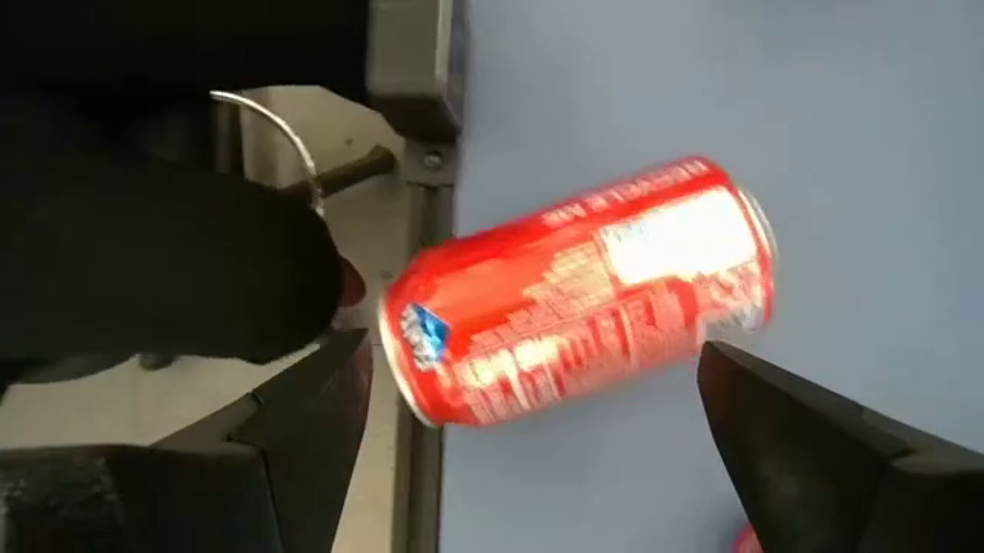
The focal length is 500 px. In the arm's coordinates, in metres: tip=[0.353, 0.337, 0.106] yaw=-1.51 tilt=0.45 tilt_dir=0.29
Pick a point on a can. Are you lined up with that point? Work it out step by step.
Can: pixel (555, 304)
Where the gripper would land: (543, 352)
Offset right in the image: about 0.004 m
Offset up in the image: about 0.014 m
Image right, in the arm's axes = (cos(yaw), sin(yaw)) = (cos(-1.51), sin(-1.51)) = (0.061, -0.998)
Image up, in the arm's axes = (-sin(yaw), cos(yaw)) = (0.998, 0.061)
Move = offset right * image right + offset up * image up = 0.004 * (0.061, -0.998) + 0.014 * (0.998, 0.061) = (0.014, -0.003) m
Target = tip + move = (0.353, 0.337) + (0.014, -0.003) = (0.367, 0.334) m
Distance to move = sqrt(0.014^2 + (-0.003)^2) = 0.014 m
Lined up (within 0.02 m)? 0.014 < 0.02, so yes
